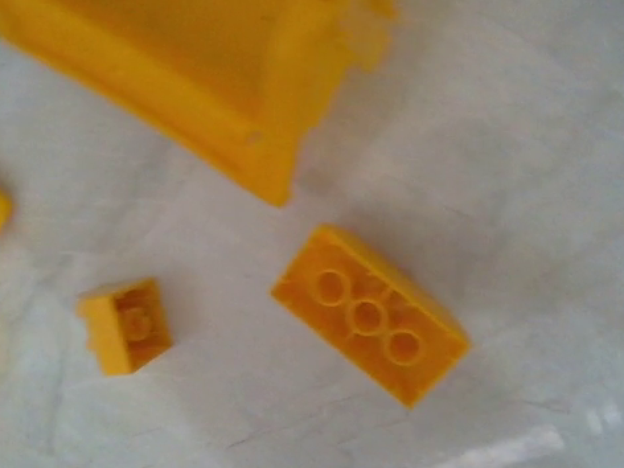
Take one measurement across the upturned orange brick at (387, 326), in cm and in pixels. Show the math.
Physical size: about 6.3 cm
Endpoints: (297, 253), (445, 374)
Size in the image = sqrt((445 - 297)^2 + (374 - 253)^2) = 191 px
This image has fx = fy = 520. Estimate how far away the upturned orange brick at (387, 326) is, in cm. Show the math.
Depth = focal length * physical size / size in the image = 520 * 6.3 / 191 = 17.2 cm
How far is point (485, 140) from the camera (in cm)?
17.0
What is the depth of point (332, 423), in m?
0.214
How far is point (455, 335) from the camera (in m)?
0.166
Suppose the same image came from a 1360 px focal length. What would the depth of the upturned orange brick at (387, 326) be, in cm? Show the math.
Depth = focal length * physical size / size in the image = 1360 * 6.3 / 191 = 44.9 cm
